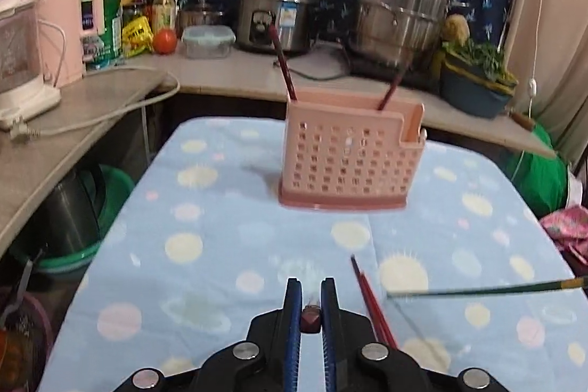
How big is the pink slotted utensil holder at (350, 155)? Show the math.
Actual span: about 16.1 cm
Edges: (347, 209), (359, 92)
Apparent span = sqrt((359 - 347)^2 + (209 - 92)^2) = 118 px
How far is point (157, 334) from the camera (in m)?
0.266
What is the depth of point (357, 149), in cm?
39.5
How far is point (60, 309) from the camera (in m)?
0.467
